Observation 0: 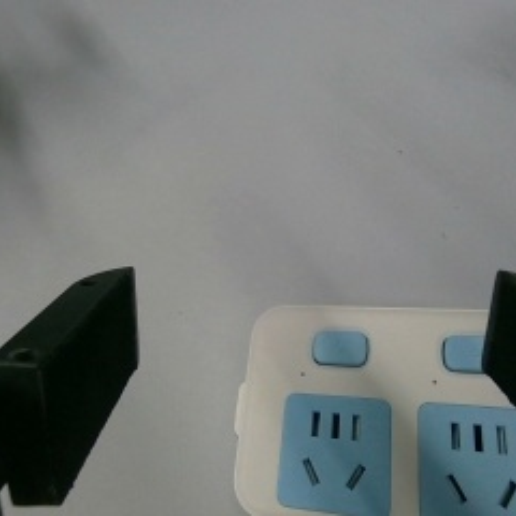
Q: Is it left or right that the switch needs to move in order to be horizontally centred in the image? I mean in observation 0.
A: left
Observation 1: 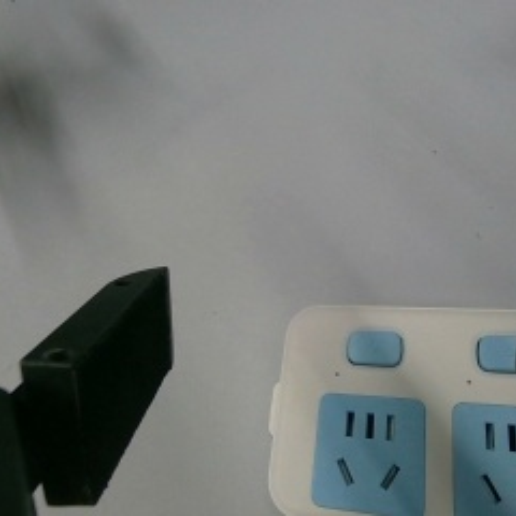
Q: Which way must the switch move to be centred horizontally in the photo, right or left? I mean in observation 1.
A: left
